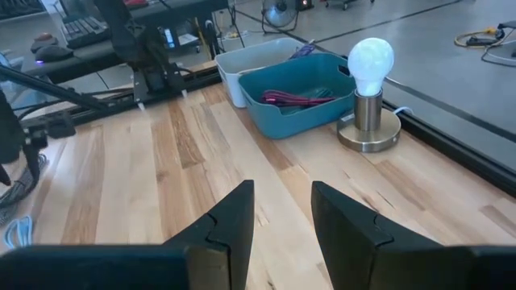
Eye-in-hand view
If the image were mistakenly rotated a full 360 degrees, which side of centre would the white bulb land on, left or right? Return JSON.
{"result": "right"}
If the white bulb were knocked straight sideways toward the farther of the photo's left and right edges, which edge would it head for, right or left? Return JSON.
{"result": "left"}
